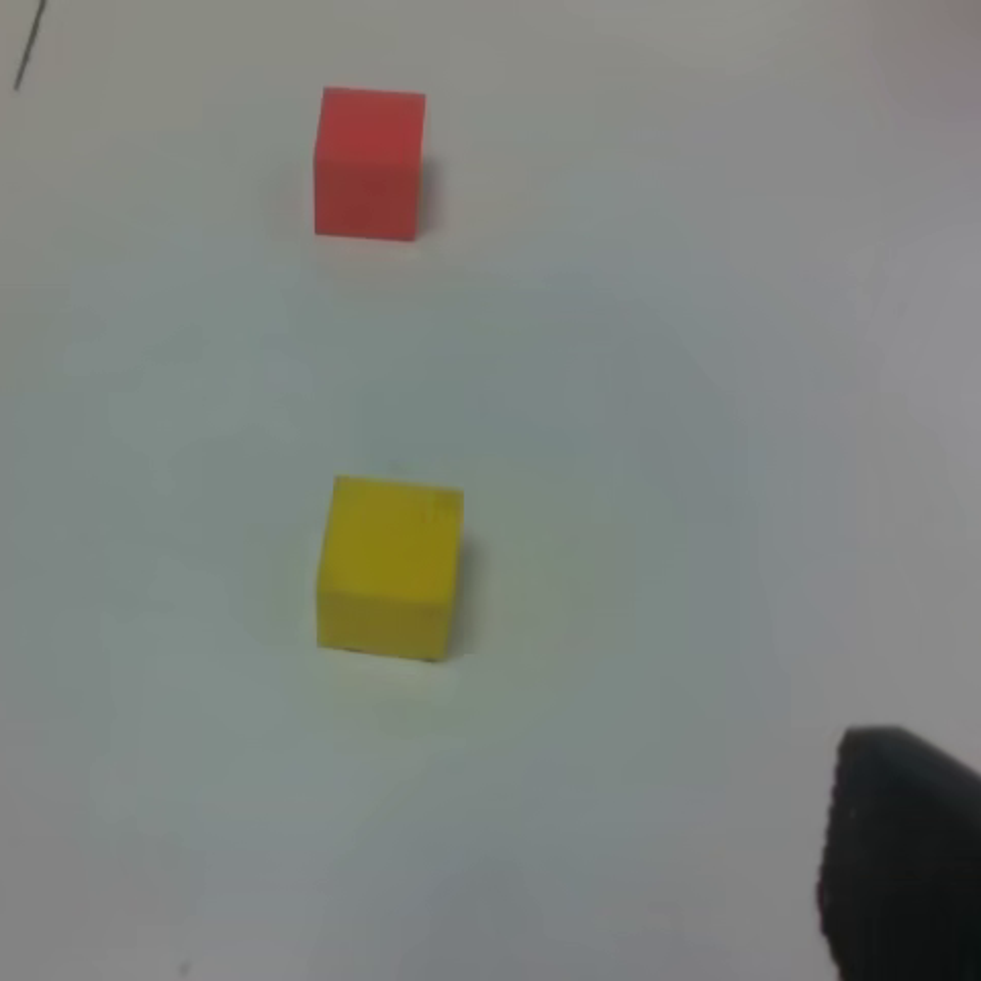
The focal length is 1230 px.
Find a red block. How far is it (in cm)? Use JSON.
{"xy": [370, 131], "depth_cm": 47.4}
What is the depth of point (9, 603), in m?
0.399
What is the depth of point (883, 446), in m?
0.428
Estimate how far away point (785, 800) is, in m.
0.355
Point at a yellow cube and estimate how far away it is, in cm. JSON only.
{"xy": [385, 591], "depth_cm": 35.7}
